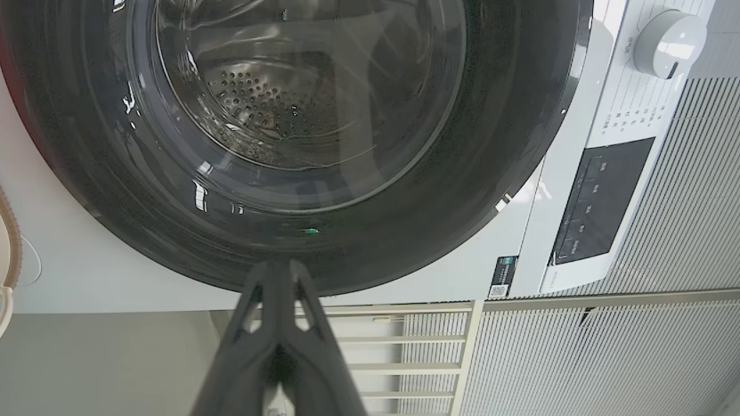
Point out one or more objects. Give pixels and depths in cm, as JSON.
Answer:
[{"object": "control knob", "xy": [670, 43], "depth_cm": 39.1}, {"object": "door", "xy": [77, 110], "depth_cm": 35.8}]

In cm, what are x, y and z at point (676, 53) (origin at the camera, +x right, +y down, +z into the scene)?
(25.1, -12.7, 39.7)

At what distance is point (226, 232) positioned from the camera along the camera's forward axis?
47.6cm

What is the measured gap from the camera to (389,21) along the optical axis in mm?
403

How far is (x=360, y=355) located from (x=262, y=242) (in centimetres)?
156.6

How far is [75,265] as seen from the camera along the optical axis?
44.9cm

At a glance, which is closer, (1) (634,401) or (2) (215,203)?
(2) (215,203)

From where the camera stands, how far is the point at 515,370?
2012 mm

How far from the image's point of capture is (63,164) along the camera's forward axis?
1.210 feet

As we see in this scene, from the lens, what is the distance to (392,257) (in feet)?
1.536

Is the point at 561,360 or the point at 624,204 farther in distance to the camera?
the point at 561,360

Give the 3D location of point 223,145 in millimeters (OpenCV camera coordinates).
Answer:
(-157, -69, 454)

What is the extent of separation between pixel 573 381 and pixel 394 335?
85.8 cm

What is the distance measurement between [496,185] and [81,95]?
0.388 meters

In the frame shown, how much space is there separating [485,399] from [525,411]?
224 mm

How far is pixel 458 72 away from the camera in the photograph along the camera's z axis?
0.406 m

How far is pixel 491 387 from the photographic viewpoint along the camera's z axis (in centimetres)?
205.3

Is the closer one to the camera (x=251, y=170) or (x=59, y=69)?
(x=59, y=69)
